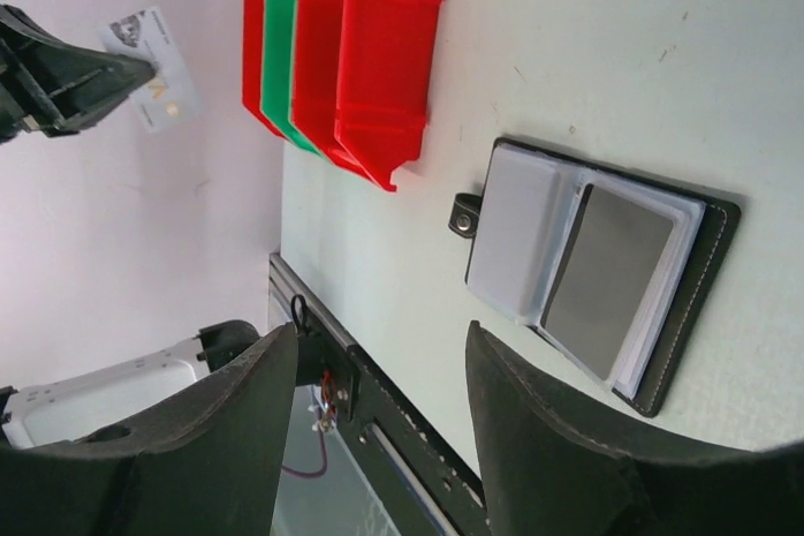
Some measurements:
how long the grey card located at column 620, row 233 is in meters?
=> 0.084
What's the range from the camera to the grey card located at column 620, row 233 in meters?
=> 0.232
